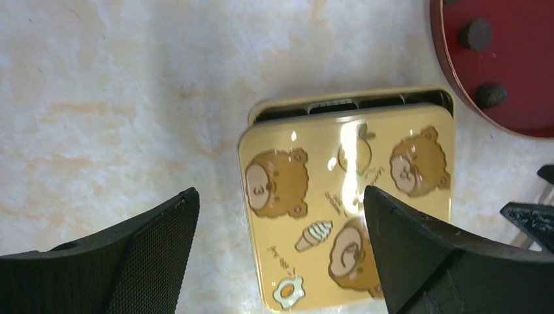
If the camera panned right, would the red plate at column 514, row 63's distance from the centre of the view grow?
no
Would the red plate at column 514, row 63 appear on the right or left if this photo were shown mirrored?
left
